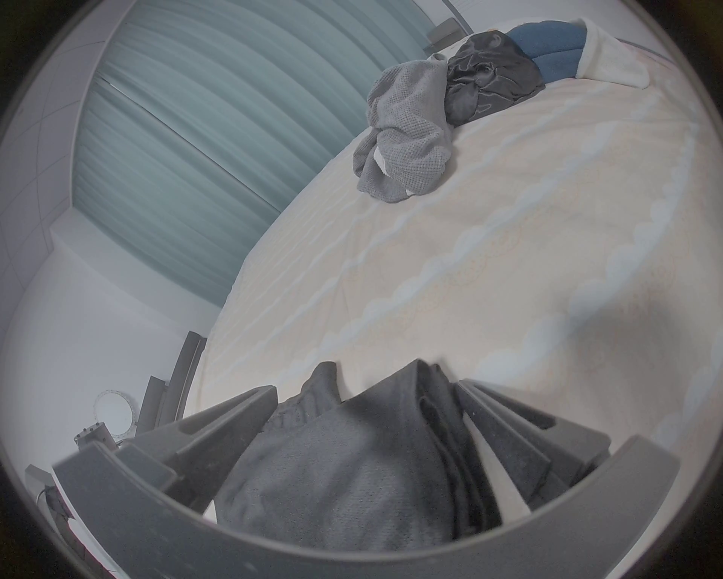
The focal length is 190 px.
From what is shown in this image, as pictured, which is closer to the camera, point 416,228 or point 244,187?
point 416,228

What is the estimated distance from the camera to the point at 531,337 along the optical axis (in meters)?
0.073

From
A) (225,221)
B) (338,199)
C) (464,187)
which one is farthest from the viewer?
(225,221)

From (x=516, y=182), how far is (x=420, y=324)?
131 mm

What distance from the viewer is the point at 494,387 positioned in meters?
0.074

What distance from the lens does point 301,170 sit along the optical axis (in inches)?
47.65

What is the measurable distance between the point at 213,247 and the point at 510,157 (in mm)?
2117

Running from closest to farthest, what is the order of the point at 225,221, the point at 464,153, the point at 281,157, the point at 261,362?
the point at 464,153
the point at 261,362
the point at 281,157
the point at 225,221

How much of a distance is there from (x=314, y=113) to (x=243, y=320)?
1279 mm

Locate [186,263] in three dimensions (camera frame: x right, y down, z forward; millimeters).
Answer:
(-1845, -274, 1640)

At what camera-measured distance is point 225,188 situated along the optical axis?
1.210m

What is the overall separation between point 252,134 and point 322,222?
125.1 centimetres

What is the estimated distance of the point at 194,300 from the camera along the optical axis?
193.4cm

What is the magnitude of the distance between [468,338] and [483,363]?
16 millimetres

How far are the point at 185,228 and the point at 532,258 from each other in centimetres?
219.9

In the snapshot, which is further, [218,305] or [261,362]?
[218,305]

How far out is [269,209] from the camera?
1.397 meters

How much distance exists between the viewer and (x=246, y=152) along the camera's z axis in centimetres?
105.4

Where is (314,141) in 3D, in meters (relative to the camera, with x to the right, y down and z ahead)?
(-0.307, -0.971, 1.080)

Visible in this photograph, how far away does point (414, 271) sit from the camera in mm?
144

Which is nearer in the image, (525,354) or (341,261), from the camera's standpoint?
(525,354)

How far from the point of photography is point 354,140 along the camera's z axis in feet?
2.889

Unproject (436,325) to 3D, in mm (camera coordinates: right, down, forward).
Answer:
(45, 21, 112)
